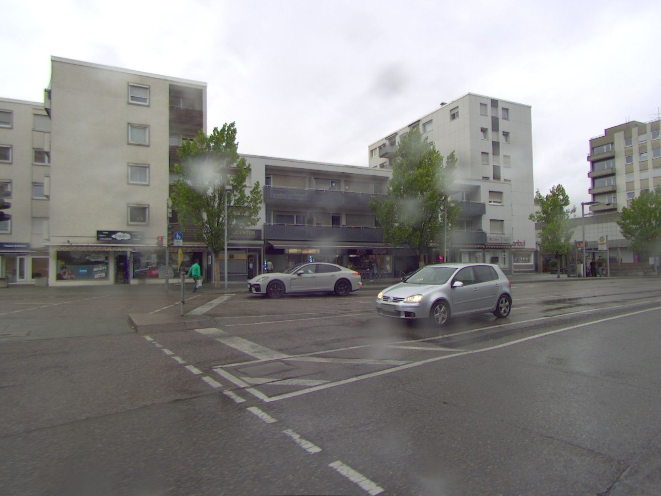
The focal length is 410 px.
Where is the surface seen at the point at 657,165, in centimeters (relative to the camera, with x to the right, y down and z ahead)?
(5336, -1297, 6938)

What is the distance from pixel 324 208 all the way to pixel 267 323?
2460cm

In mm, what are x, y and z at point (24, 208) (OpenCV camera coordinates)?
(-25016, -3067, 32056)

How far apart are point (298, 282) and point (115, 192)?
57.9ft

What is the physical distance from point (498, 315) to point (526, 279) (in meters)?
18.9

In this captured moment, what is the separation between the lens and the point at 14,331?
318 inches

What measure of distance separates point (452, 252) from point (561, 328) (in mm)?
31329

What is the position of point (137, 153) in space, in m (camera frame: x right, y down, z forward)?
(-13.59, -6.41, 28.05)

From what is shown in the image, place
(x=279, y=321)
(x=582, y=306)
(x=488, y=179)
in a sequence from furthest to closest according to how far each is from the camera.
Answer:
(x=488, y=179) → (x=582, y=306) → (x=279, y=321)

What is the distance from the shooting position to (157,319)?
29.6ft

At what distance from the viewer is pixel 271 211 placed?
3192 centimetres

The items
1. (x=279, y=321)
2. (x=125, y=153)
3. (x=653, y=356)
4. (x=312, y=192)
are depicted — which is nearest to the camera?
(x=653, y=356)

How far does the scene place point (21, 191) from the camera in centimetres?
3203

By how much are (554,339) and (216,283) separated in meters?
19.2

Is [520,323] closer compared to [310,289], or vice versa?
[520,323]

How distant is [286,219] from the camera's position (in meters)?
32.9

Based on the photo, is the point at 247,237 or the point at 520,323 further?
the point at 247,237

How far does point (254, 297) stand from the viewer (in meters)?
15.6

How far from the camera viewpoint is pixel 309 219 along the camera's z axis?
107 feet

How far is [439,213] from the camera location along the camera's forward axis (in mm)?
31387

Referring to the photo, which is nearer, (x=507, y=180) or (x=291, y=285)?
(x=291, y=285)

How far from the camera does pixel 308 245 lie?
104 feet

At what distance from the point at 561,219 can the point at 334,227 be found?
20.1 metres
